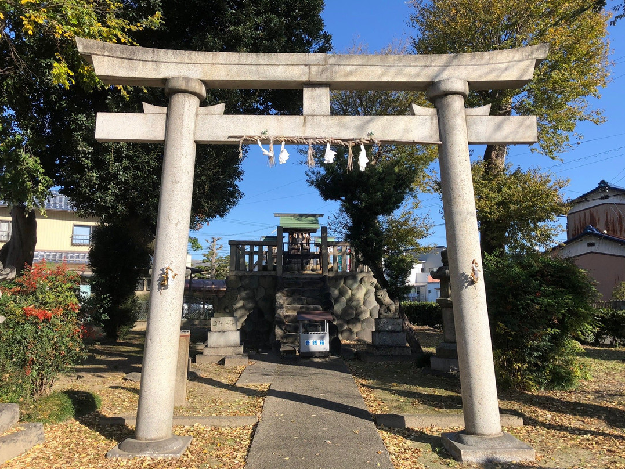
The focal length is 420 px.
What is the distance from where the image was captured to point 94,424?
565cm

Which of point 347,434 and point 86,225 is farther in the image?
point 86,225

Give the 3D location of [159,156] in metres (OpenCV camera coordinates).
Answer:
(-3.44, -1.75, 9.51)

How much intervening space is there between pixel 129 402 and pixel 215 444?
8.41 ft

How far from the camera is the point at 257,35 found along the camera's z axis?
31.7ft

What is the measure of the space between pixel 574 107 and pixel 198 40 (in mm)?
11567

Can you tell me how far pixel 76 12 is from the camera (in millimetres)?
7060

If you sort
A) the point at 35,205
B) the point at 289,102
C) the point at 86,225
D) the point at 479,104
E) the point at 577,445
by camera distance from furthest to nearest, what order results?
the point at 86,225
the point at 479,104
the point at 289,102
the point at 35,205
the point at 577,445

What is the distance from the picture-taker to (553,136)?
13.4 m

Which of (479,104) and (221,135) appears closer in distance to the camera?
(221,135)

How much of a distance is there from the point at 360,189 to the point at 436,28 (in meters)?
6.90

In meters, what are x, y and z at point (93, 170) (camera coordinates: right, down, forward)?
(-4.53, -1.33, 8.78)

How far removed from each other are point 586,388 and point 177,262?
743cm

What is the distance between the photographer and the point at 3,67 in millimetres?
8332

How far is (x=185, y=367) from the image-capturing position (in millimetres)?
6491

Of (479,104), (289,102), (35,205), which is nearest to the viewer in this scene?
(35,205)

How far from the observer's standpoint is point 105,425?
18.1 ft

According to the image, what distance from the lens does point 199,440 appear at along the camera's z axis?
499cm

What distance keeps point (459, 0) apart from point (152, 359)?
14146mm

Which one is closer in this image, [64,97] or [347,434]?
[347,434]

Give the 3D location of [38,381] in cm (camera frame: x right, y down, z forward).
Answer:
(-371, 199, 573)

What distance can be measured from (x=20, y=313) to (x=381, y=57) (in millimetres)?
5706

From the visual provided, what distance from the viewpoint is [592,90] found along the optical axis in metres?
13.0
